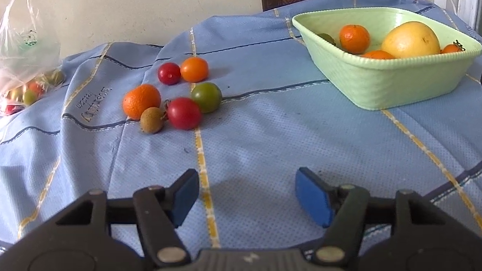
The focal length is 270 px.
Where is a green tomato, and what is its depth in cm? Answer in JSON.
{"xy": [207, 94], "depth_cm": 22.8}
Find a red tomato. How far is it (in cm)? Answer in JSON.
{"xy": [185, 115], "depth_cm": 20.9}
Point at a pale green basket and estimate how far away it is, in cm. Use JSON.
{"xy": [377, 84], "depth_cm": 18.4}
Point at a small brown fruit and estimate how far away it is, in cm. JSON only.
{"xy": [153, 117], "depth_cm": 21.5}
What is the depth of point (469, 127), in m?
0.172
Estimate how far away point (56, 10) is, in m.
0.380
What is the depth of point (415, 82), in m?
0.186
